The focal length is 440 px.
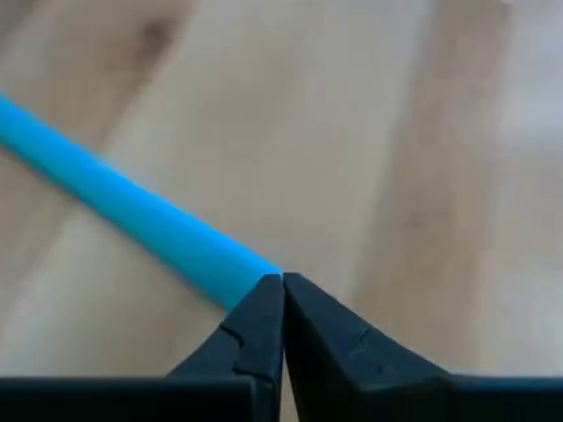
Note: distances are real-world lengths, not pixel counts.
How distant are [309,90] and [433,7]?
3.87 inches

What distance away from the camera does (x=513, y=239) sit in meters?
0.184

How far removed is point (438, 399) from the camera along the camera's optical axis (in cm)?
3.9

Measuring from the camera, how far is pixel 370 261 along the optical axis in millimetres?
150

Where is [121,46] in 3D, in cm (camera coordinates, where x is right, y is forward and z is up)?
(-5.5, 14.5, 5.6)

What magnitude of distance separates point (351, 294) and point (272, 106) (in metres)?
0.071

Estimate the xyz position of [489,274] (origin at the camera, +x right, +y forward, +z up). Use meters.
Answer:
(0.079, 0.172, -0.024)

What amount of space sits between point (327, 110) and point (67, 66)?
92 mm

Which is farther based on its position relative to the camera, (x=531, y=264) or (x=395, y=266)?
(x=531, y=264)

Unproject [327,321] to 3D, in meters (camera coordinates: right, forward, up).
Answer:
(0.008, 0.077, -0.020)

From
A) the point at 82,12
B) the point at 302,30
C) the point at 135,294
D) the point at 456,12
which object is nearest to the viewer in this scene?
the point at 135,294

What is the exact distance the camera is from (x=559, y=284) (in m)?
0.185

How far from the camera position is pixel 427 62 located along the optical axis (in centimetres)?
20.3

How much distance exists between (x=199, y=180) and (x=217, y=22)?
6.7 cm

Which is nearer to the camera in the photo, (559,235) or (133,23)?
(133,23)

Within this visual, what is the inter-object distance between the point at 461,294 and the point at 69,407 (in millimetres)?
155

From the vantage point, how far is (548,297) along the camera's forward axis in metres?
0.180

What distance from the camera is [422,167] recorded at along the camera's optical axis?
0.177 metres

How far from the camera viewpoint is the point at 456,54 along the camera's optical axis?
214 mm

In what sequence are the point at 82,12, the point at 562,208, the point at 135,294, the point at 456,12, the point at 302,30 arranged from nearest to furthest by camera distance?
the point at 135,294 < the point at 82,12 < the point at 302,30 < the point at 562,208 < the point at 456,12

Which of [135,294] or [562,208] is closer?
[135,294]

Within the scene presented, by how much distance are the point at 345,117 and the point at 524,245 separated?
0.091 meters

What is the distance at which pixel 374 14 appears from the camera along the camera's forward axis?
20.2 cm
